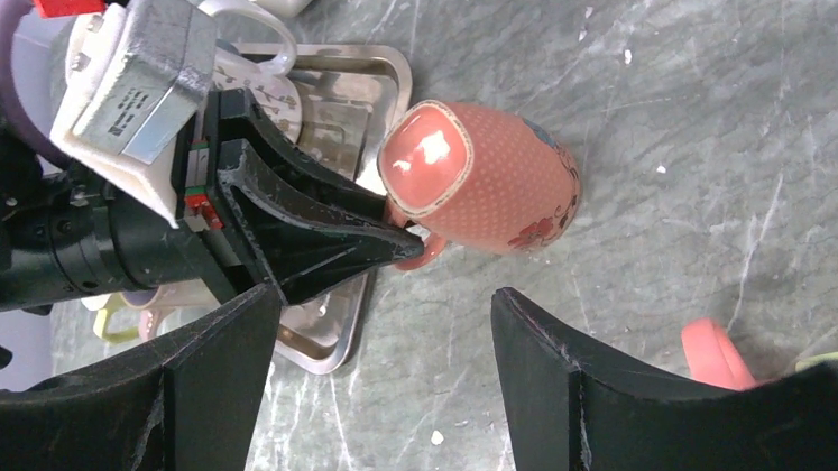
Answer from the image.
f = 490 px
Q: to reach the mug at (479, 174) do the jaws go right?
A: Yep
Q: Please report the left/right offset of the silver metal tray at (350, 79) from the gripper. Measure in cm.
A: Left: 4 cm
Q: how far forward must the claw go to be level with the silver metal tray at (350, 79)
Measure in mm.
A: 270 mm
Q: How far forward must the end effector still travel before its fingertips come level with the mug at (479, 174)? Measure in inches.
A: 3 in
